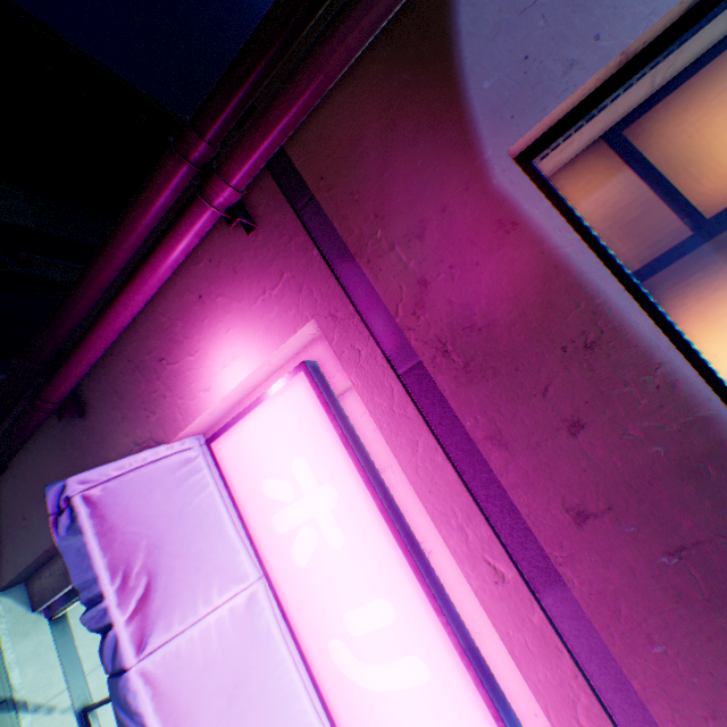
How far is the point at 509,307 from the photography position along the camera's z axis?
5.88 feet

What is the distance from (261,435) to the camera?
259cm

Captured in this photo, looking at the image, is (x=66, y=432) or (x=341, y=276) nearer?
(x=341, y=276)

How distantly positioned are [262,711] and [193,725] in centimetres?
44

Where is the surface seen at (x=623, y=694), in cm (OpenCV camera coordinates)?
(113, 144, 159)

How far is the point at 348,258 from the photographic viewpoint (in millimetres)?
2189

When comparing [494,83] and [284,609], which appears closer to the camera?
[494,83]

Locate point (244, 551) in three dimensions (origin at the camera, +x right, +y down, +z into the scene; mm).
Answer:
(-920, 1457, 2816)

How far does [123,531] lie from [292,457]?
1.37 m

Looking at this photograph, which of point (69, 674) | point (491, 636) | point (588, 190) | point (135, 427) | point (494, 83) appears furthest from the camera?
point (69, 674)

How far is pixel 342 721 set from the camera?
230 centimetres

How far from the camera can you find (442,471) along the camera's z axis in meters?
1.94

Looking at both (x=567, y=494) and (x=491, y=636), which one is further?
(x=491, y=636)

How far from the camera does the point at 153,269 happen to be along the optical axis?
2465mm

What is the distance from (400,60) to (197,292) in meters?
2.01

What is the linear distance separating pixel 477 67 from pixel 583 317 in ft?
4.54

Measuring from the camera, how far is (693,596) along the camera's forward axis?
58.4 inches

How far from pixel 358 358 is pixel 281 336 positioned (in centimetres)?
59

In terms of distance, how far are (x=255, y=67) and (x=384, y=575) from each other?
3.06 metres

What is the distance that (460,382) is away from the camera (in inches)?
74.6

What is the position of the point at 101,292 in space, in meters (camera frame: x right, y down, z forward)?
(-2.08, -0.57, 2.89)

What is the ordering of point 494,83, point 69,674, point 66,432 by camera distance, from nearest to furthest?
1. point 494,83
2. point 66,432
3. point 69,674

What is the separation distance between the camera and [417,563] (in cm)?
208
